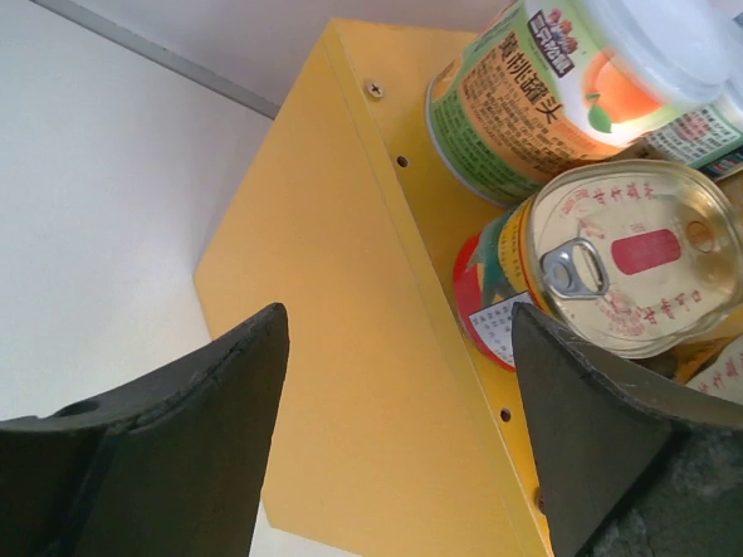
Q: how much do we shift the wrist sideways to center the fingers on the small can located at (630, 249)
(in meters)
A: right by 0.086 metres
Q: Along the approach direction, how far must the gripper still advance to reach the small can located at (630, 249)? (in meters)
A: 0.036 metres
